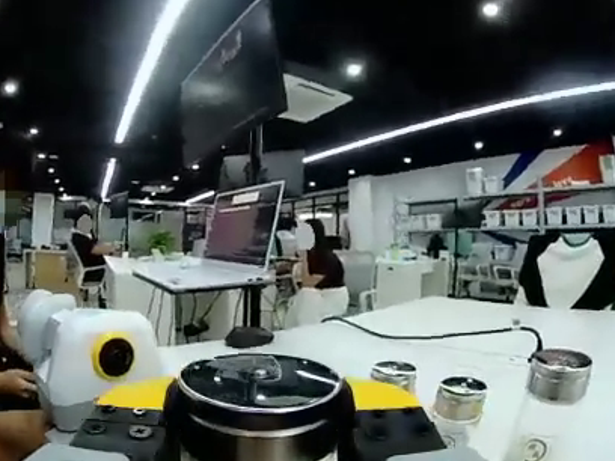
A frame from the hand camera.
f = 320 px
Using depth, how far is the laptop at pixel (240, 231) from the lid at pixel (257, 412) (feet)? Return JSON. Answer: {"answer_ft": 2.7}
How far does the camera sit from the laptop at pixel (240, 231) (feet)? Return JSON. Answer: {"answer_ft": 2.9}
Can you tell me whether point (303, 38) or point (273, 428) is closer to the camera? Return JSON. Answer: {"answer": "point (273, 428)"}
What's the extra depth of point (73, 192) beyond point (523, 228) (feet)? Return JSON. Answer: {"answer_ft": 3.3}
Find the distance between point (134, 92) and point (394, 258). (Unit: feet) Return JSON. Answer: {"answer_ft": 12.1}
